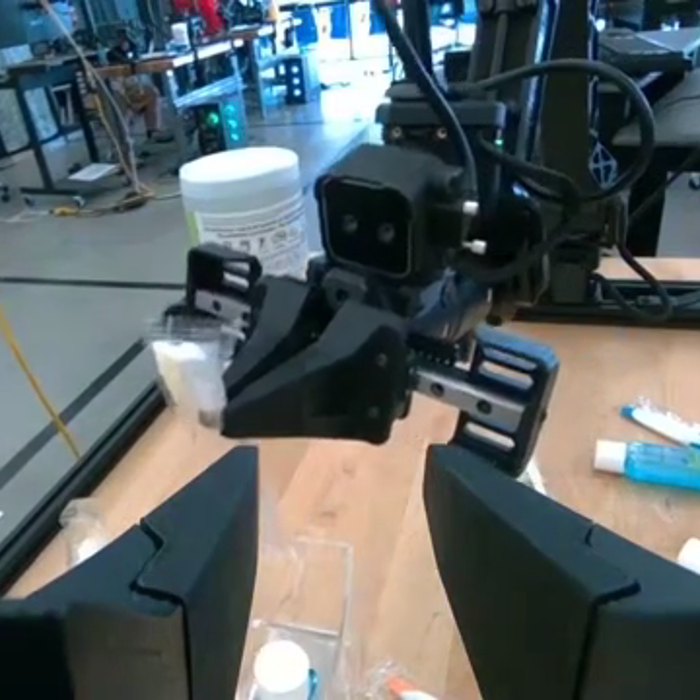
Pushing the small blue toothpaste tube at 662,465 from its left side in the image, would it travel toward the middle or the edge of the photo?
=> the edge
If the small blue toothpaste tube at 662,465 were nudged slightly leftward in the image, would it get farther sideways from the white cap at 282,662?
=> no
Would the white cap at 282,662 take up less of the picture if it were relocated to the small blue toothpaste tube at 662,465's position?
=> yes
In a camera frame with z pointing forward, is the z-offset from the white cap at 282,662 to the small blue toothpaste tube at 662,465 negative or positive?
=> positive
